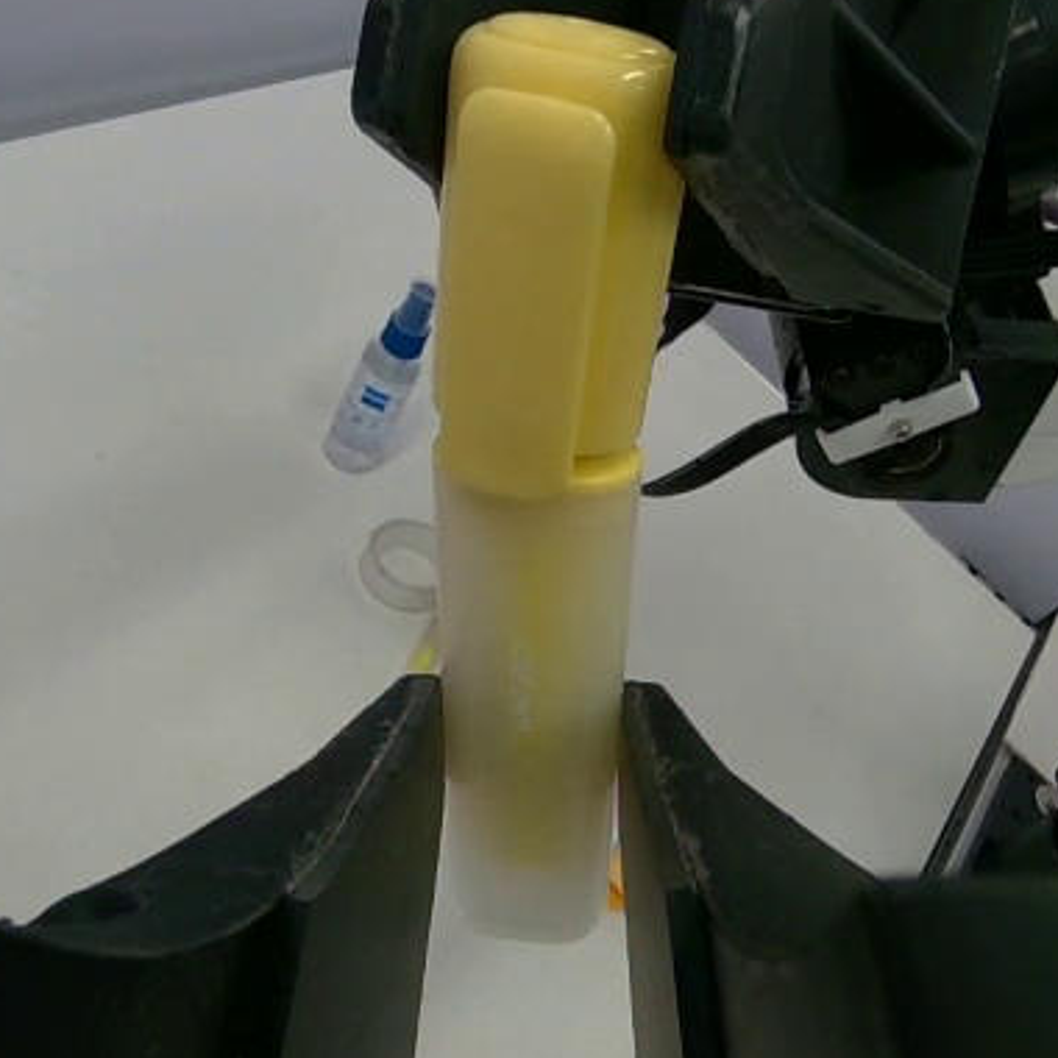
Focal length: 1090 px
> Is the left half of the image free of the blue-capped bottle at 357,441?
no
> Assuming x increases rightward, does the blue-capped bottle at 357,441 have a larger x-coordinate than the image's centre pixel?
no
